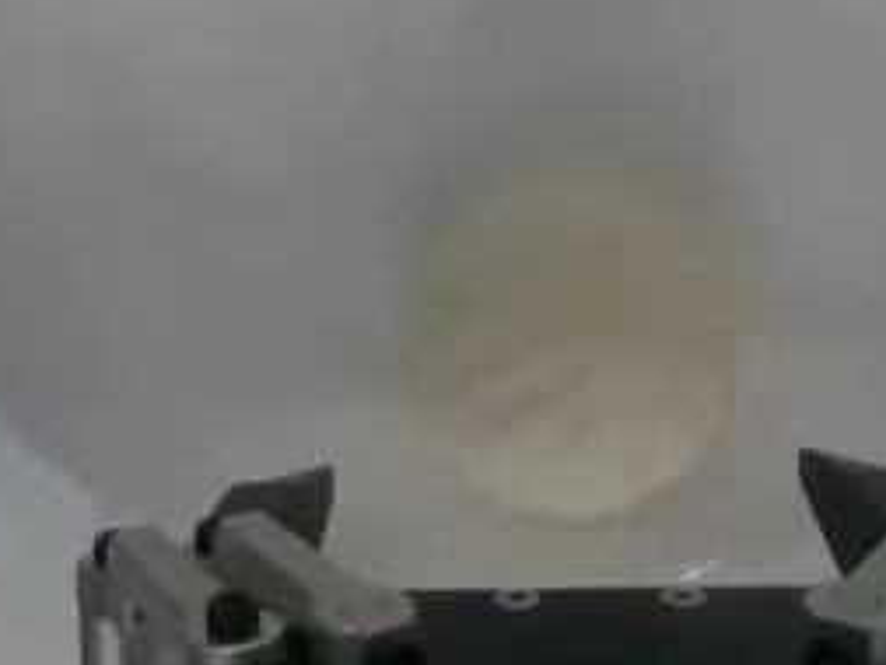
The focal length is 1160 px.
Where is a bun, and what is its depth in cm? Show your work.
Position in the image: (576, 341)
Endpoints: (579, 162), (579, 519)
Span in the image = 519 − 162 = 357 px
True span ≈ 8.8 cm
Depth = focal length × true span ÷ span in the image = 1160 × 8.8 ÷ 357 = 28.6 cm
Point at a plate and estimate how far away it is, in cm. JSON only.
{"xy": [92, 78], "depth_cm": 25.1}
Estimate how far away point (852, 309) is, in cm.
30.2
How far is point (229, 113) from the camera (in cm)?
26.0
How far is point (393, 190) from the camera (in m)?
0.271
